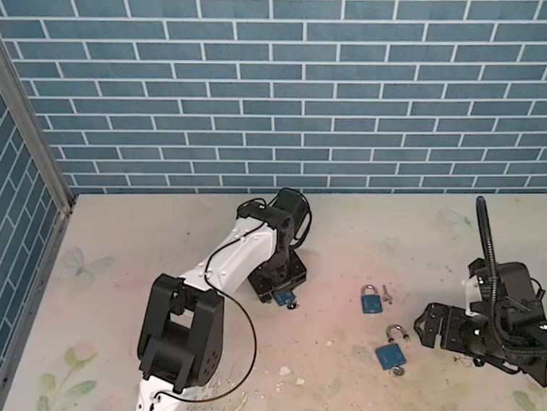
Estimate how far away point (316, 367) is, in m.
0.969
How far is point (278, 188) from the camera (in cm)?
126.2
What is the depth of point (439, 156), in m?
1.175
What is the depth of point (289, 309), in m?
1.041
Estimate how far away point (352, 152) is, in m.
1.167
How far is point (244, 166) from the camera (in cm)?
120.4
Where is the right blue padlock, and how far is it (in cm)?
(391, 356), 97.3 cm
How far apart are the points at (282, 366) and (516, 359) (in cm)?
44.9
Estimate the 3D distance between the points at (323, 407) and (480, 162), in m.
0.655
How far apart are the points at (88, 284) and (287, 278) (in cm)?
42.8
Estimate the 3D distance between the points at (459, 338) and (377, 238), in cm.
41.6
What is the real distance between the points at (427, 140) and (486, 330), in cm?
53.8
